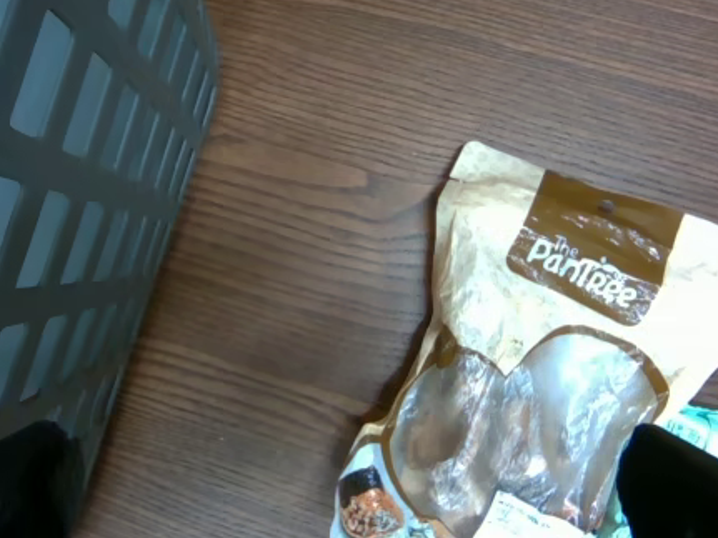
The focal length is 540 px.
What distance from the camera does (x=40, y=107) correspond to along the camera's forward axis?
0.408ft

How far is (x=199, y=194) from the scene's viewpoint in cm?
30.1

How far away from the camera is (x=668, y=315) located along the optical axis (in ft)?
0.864

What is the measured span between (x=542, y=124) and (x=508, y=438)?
0.169 meters

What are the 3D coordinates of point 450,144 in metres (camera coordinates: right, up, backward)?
(0.050, 0.069, -0.303)

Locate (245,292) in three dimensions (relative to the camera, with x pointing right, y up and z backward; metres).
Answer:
(-0.064, -0.013, -0.300)

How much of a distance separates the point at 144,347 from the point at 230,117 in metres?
0.139

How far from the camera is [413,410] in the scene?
274mm

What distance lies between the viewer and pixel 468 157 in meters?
0.293

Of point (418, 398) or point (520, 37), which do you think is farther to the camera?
point (520, 37)

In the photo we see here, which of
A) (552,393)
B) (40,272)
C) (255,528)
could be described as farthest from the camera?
(255,528)

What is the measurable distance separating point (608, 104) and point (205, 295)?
9.77 inches

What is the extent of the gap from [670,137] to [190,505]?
0.336m

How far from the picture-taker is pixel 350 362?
0.300 metres

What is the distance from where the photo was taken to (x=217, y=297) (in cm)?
30.0

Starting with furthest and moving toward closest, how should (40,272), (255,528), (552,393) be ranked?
(255,528)
(552,393)
(40,272)

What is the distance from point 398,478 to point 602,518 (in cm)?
10.2

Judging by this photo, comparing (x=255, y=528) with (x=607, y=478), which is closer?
(x=607, y=478)

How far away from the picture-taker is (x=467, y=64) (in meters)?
0.304

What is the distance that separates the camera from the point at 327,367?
300mm

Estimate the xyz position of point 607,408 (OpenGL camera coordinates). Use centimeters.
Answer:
(11.9, -6.8, -26.7)

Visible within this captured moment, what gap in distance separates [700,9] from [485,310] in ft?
0.697
